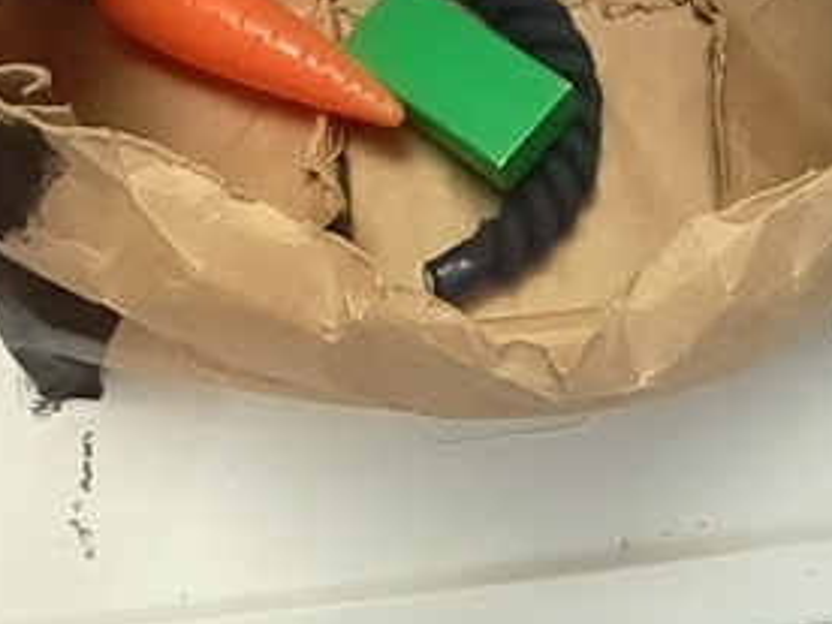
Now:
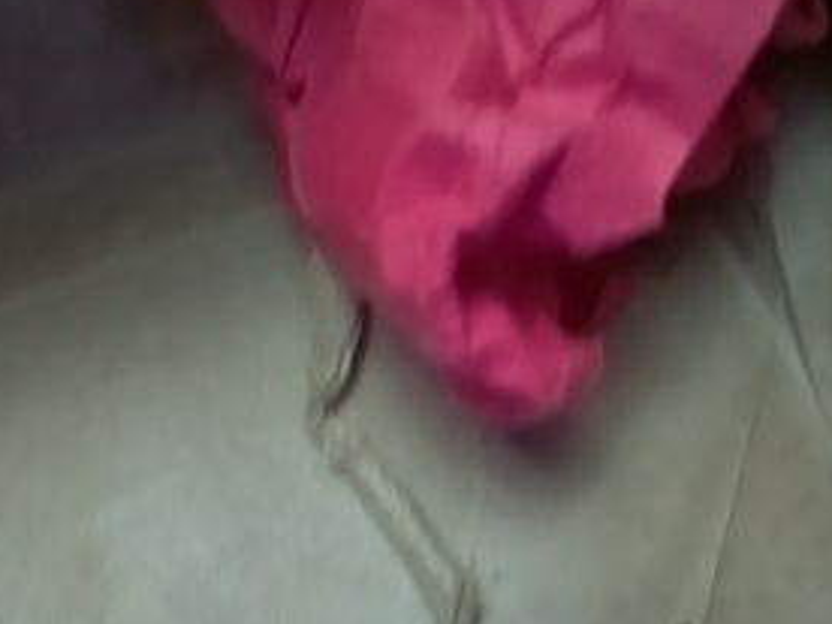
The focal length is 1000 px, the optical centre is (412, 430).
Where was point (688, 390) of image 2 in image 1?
out of view
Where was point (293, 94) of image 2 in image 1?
out of view
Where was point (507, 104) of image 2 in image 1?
out of view
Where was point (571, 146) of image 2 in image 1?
out of view
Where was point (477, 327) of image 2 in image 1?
out of view
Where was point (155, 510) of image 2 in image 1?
out of view
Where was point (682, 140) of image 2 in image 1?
out of view
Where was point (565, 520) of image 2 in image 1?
out of view
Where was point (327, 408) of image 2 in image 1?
out of view
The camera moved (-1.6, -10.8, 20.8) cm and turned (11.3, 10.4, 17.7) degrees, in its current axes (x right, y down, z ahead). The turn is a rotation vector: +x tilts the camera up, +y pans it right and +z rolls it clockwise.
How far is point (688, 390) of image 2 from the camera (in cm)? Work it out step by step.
Same point in image 1: out of view, so can't triangulate
Depth: about 11.6 cm
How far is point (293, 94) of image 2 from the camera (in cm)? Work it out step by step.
Same point in image 1: out of view, so can't triangulate
Depth: about 9.3 cm
